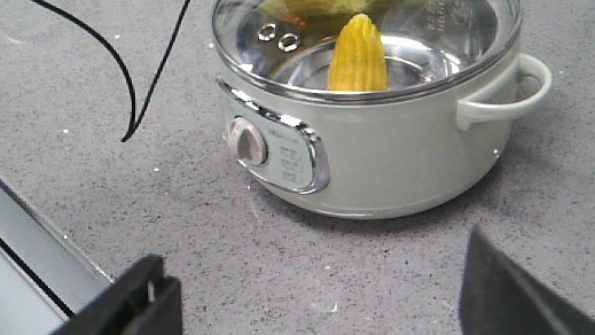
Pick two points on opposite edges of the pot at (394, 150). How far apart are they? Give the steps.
Actual size ≈ 22.5 cm
Edge pixels: (224, 107), (538, 59)
Size in pixels = √((538 - 224)² + (107 - 59)²) = 318 px
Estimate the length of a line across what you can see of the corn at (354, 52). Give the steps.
Actual size ≈ 4.1 cm
Edge pixels: (335, 52), (383, 52)
Size in pixels = 383 - 335 = 48 px
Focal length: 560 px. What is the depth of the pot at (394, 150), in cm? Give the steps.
Depth = focal length × actual size / size in pixels = 560 × 22.5 / 318 = 39.6 cm
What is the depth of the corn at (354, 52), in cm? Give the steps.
Depth = focal length × actual size / size in pixels = 560 × 4.1 / 48 = 47.8 cm
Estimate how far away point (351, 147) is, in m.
0.378
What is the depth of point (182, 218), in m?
0.480
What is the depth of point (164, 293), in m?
0.105
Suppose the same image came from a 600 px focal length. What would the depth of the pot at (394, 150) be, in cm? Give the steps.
Depth = focal length × actual size / size in pixels = 600 × 22.5 / 318 = 42.5 cm
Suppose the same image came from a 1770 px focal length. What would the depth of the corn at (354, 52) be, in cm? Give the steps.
Depth = focal length × actual size / size in pixels = 1770 × 4.1 / 48 = 151.2 cm
